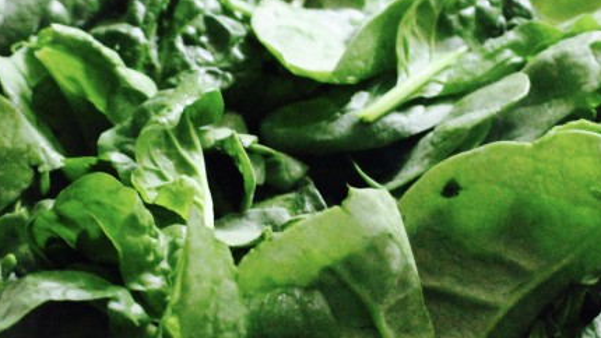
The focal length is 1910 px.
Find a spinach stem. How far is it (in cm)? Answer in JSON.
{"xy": [407, 87], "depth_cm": 42.6}
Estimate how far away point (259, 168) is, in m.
0.42
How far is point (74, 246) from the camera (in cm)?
40.4
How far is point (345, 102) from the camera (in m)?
0.43
